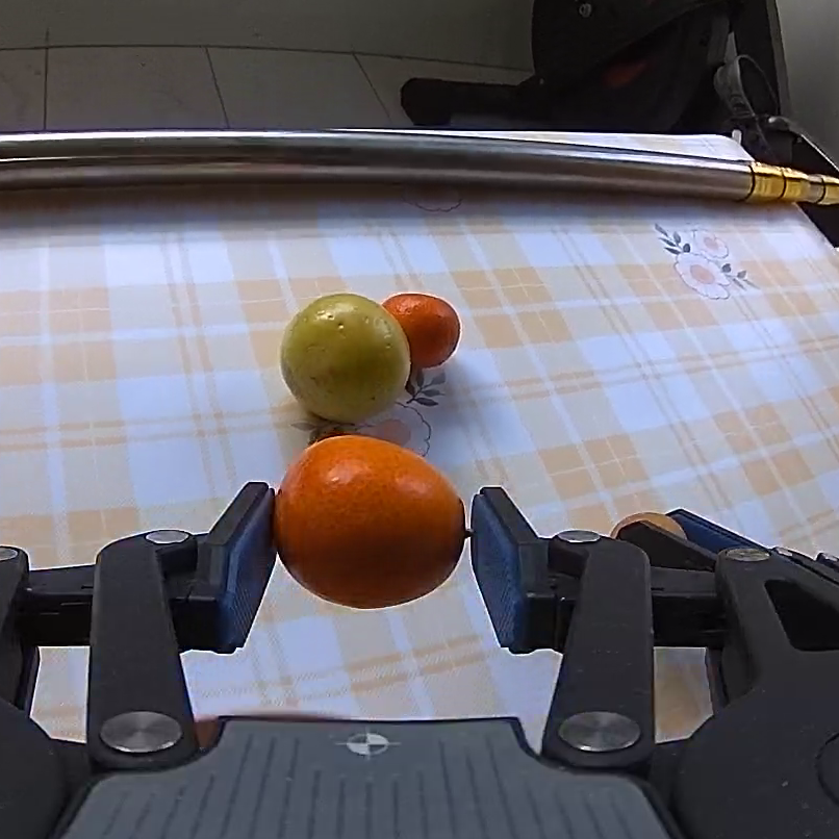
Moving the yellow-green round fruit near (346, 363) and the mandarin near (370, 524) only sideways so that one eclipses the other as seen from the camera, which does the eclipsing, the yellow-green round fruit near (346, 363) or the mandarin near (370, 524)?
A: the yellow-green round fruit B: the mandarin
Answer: B: the mandarin
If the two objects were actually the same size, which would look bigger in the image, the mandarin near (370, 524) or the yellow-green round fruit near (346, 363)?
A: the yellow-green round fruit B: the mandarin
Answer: B: the mandarin
